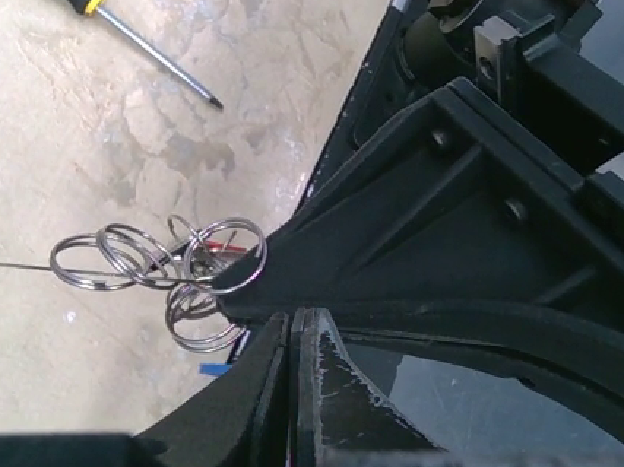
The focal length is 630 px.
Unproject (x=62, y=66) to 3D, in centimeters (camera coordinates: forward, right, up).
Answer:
(39.1, -15.5, 10.4)

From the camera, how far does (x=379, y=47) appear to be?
1.591 ft

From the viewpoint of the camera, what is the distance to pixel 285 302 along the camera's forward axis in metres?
0.16

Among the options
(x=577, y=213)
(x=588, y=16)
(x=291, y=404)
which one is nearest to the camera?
(x=291, y=404)

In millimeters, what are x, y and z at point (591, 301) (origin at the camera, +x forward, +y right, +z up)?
(130, 59, -14)

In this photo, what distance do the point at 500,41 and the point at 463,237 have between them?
4.7cm

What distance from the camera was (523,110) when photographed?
155mm

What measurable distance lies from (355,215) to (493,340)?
1.91 inches

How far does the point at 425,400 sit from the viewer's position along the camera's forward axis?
0.45m

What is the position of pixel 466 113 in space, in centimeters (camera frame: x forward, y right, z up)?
(15.4, 3.9, 3.0)

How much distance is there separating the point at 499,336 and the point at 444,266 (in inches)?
0.86

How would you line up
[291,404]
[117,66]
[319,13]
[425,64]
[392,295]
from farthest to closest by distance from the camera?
[319,13], [425,64], [117,66], [392,295], [291,404]

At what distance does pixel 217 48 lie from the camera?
0.43m

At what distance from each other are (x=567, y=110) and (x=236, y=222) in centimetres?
13.9

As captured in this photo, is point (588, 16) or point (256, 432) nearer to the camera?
point (256, 432)

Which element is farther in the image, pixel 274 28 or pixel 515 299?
pixel 274 28

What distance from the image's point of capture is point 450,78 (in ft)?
1.42

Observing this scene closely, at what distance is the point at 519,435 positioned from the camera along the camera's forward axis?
474 millimetres

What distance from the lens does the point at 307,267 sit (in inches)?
6.43

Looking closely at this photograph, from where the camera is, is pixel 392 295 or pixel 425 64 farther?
pixel 425 64

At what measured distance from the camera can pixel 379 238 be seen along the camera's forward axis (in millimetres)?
156

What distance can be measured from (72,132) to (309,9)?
0.650ft

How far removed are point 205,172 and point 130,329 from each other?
11.0 cm
